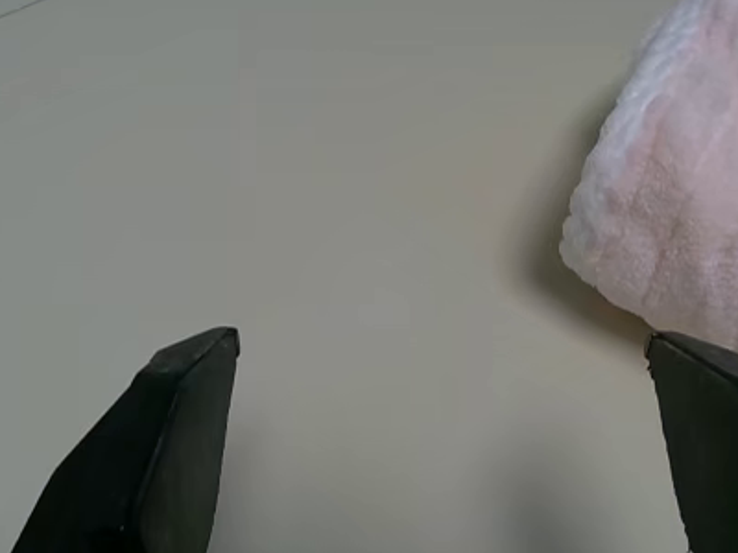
<question>Checking: how far is the surface at [467, 28] from my camera right now? (in centimetres) Roughly is fine.</question>
<answer>about 31 cm</answer>
<question>please estimate depth for the surface at [382, 533]
(in centimetres) Roughly is fine.</question>
<answer>about 15 cm</answer>
<question>I want the one farther from the camera, the surface at [657, 236] or the surface at [449, 26].</question>
<answer>the surface at [449, 26]</answer>
<question>For this image, determine the depth of the surface at [598, 185]. (in centimetres) Roughly is fine.</question>
<answer>about 19 cm</answer>
<question>Checking: how far is the surface at [102, 526] from my camera right now? (in centimetres) Roughly is fine.</question>
<answer>about 7 cm</answer>
<question>The surface at [467, 28] to the surface at [598, 185], how far? (in centimetres) Roughly is fine.</question>
<answer>about 15 cm</answer>
<question>distance camera the surface at [283, 58]
(in centimetres) Roughly is fine.</question>
<answer>about 29 cm</answer>
